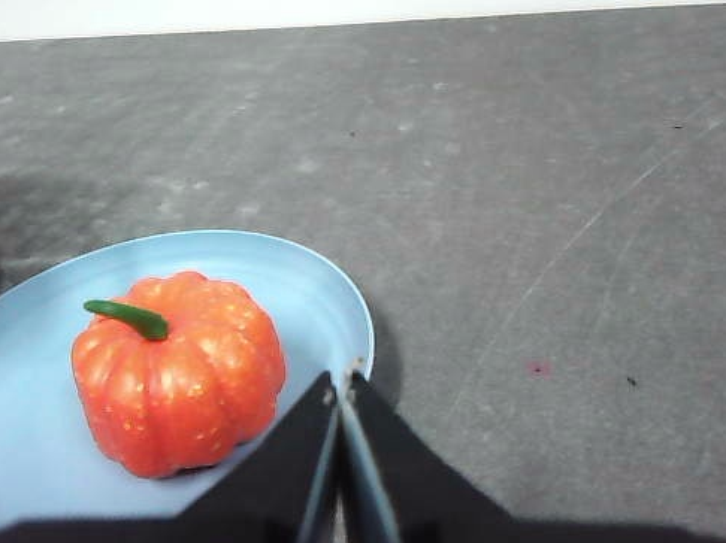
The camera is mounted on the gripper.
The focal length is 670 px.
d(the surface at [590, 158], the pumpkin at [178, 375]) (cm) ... 31.0
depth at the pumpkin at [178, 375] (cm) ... 23.3
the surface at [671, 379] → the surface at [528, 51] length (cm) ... 40.7
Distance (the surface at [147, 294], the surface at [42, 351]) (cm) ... 9.7
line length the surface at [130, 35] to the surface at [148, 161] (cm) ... 37.6
